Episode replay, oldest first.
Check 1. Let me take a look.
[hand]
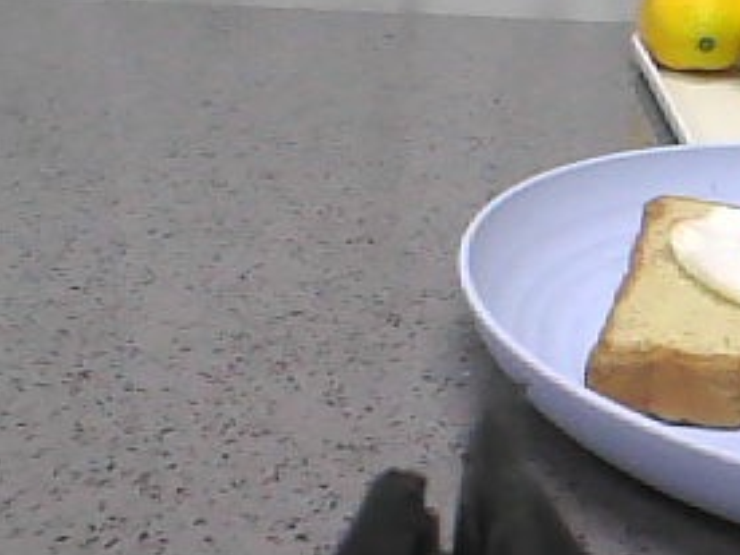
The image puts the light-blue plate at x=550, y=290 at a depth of 36.5 cm.
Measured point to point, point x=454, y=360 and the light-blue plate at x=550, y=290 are 3.7 cm apart.
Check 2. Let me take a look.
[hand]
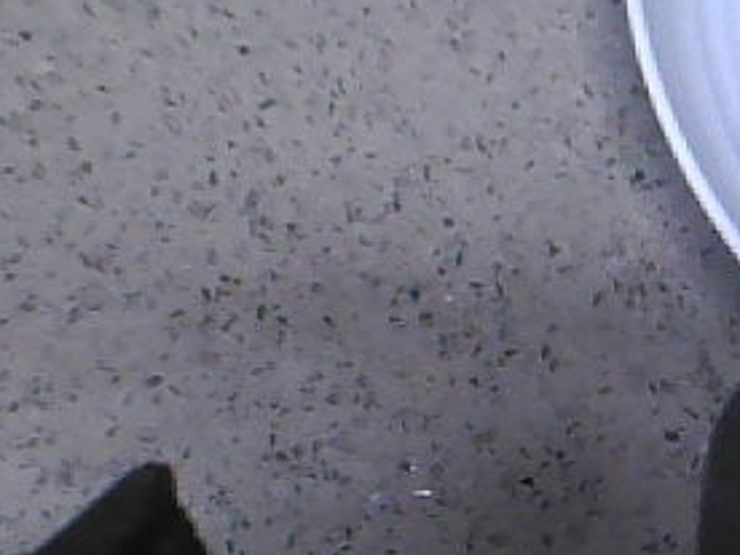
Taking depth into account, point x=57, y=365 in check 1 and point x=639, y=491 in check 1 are 15.3 cm apart.
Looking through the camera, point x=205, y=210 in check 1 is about 45.5 cm away.
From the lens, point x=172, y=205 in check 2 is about 26.5 cm away.
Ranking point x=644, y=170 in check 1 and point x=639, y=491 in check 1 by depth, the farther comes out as point x=644, y=170 in check 1.
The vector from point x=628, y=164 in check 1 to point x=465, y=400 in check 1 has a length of 12.1 cm.
